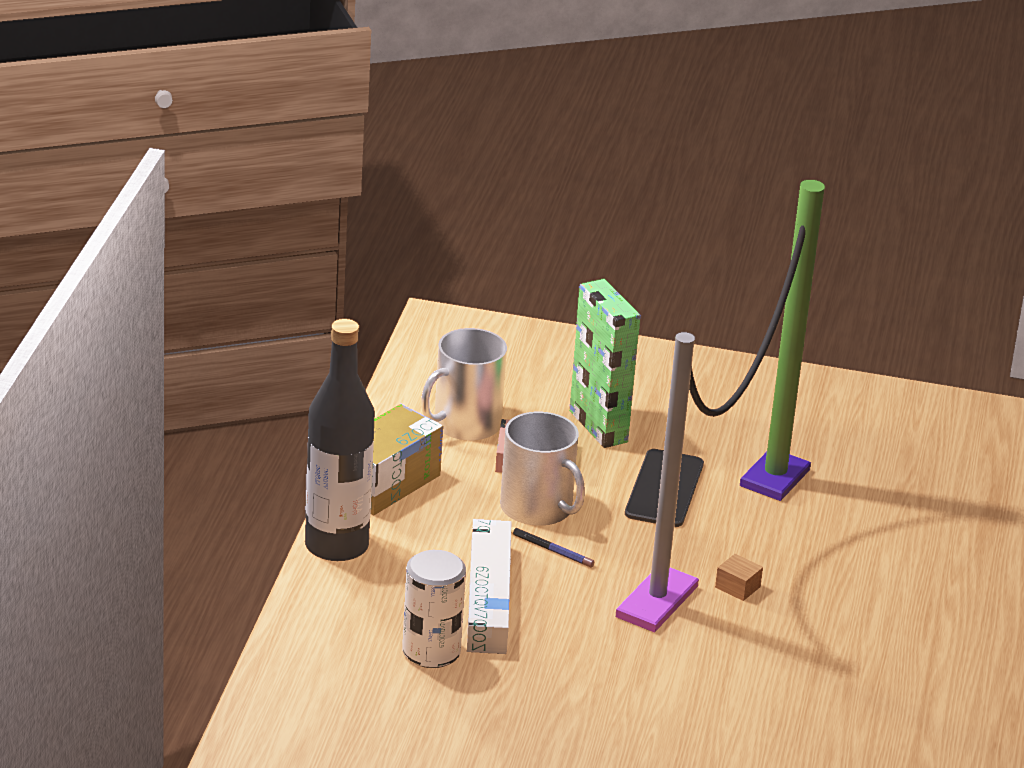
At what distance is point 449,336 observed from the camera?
3952 mm

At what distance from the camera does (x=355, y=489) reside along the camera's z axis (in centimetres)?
367.5

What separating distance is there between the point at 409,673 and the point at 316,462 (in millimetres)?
279

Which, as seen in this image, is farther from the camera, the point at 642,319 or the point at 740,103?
the point at 740,103

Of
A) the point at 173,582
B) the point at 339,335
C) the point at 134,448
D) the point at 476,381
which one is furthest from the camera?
the point at 173,582

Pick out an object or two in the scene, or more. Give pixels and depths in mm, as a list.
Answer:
- pencil (552, 547): 3760 mm
- box (604, 363): 3906 mm

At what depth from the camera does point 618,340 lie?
387.3 centimetres

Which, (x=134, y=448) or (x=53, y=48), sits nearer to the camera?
(x=134, y=448)

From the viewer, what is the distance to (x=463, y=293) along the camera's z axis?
5.97m

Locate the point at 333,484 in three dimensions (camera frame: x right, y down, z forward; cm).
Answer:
(-20.6, 11.6, 366.5)

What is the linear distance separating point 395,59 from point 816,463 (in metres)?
2.98

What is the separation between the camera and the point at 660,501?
142.06 inches

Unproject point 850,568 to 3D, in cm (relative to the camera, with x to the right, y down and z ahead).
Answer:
(40.2, 21.9, 377.4)

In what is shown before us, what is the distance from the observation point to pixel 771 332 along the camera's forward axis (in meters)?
3.73

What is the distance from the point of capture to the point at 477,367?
3896 millimetres

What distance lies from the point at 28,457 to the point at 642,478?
29.34 inches

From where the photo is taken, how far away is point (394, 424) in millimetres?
3840

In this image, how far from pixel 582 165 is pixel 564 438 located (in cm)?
264.5
